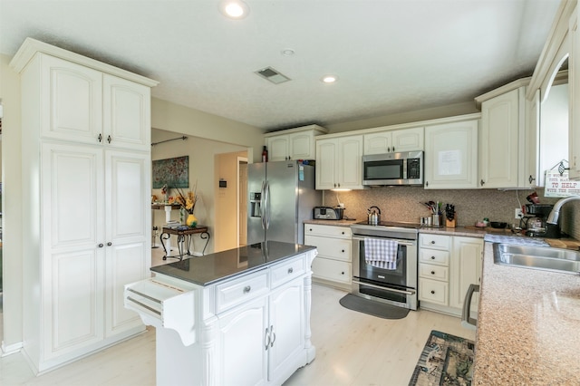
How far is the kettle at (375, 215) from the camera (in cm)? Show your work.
Edge pixels: (374, 205), (374, 225)
True span ≈ 27.4 cm
Apparent span = 225 − 205 = 20 px
Focal length ≈ 270 px
Depth = focal length × true span ÷ apparent span = 270 × 27.4 ÷ 20 = 369.9 cm
